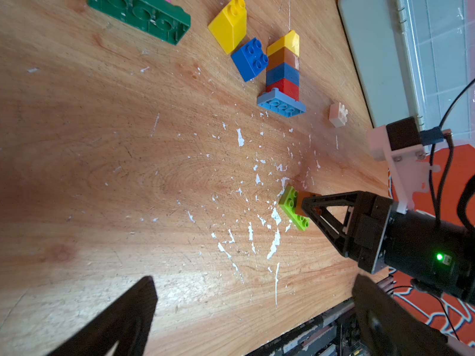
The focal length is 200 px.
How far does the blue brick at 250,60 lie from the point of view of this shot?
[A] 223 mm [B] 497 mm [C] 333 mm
A
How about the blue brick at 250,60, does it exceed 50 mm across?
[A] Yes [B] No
B
